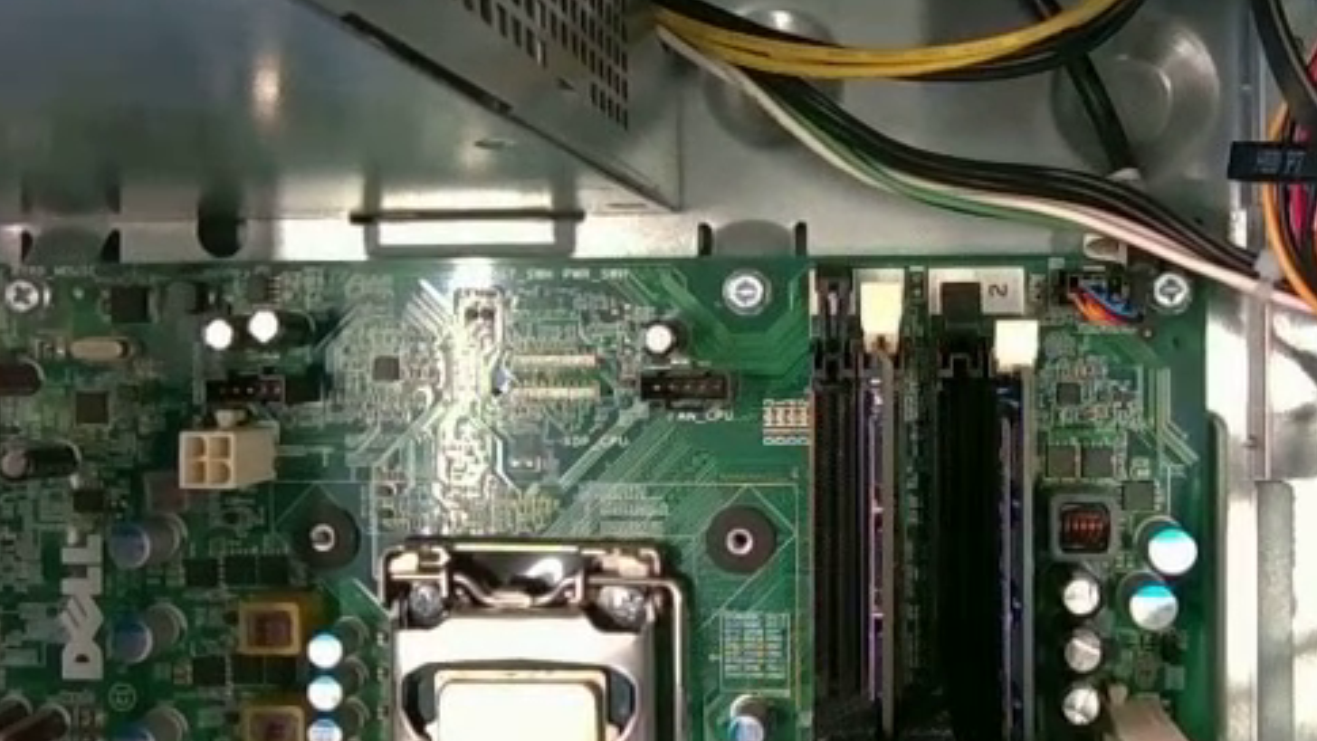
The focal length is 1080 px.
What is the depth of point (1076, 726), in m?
0.175
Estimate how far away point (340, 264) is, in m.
0.192
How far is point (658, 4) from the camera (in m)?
0.175
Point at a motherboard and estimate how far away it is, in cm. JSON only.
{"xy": [384, 574], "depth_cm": 18.7}
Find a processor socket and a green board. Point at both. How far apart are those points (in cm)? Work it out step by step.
Processor socket: pixel (536, 652), depth ≈ 18.3 cm
Green board: pixel (452, 424), depth ≈ 19.0 cm
Difference in the image plane ≈ 4.2 cm
Depth difference = 19.0 − 18.3 = 0.7 cm
Distance = √(difference in the image plane² + depth difference²) = √(4.2² + 0.7²) = 4.3 cm
